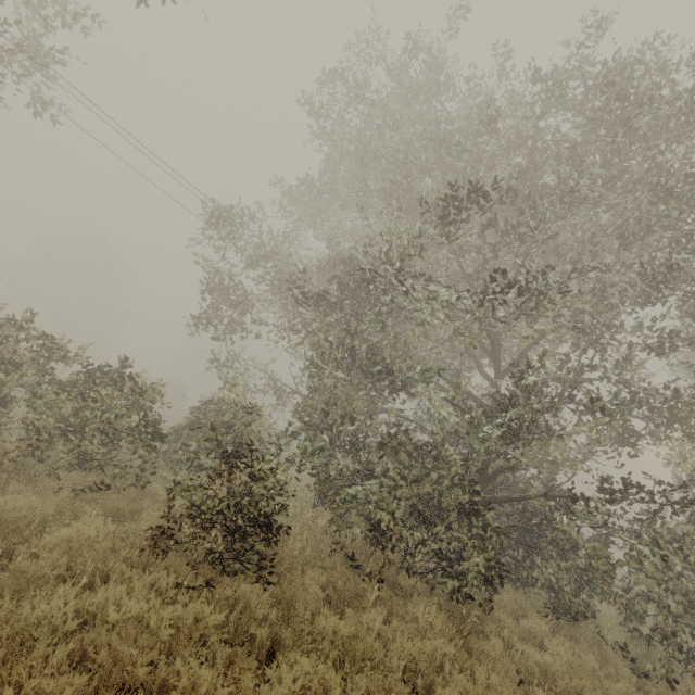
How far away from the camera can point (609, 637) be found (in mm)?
7891

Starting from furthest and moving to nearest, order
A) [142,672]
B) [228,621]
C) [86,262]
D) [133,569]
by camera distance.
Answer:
[86,262] → [133,569] → [228,621] → [142,672]

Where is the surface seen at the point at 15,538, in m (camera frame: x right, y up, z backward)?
(-4.61, -2.65, -4.82)

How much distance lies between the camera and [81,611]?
13.3ft

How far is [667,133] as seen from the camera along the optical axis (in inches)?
247

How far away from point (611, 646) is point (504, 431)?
232 inches

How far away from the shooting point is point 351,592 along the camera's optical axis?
619 cm

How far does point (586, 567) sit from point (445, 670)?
506cm

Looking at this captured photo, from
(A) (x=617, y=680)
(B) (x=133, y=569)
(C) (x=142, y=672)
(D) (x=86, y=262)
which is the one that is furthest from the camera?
(D) (x=86, y=262)

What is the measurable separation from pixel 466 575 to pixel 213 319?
32.7 ft

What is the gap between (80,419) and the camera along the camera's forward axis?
756cm

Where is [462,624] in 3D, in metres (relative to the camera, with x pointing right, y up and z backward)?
(1.99, -4.83, -6.05)

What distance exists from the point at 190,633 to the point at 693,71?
11.5 meters

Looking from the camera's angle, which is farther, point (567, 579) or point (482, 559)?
point (567, 579)

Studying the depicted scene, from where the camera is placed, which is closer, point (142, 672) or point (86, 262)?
point (142, 672)

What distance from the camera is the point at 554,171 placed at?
738 centimetres

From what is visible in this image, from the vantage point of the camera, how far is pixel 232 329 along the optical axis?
41.1 ft

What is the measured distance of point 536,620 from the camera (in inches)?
287

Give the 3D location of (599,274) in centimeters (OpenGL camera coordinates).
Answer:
(417, 121, -574)

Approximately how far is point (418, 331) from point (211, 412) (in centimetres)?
676

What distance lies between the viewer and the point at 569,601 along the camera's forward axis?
889 cm

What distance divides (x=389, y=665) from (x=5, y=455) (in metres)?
7.60

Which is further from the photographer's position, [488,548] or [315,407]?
[315,407]
